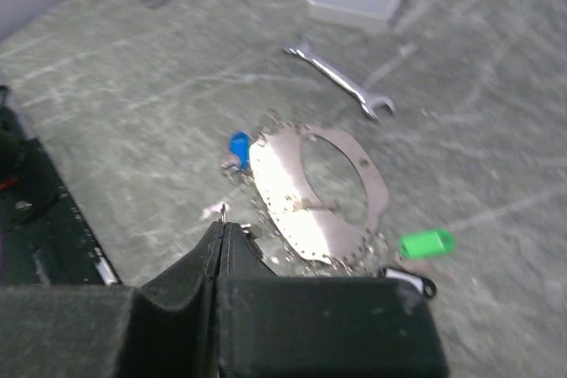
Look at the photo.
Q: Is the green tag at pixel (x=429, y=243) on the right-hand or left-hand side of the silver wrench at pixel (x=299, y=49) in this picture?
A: Right.
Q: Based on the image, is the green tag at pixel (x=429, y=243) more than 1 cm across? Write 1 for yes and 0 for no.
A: 1
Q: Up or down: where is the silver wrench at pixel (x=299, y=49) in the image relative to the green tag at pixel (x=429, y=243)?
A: Up.
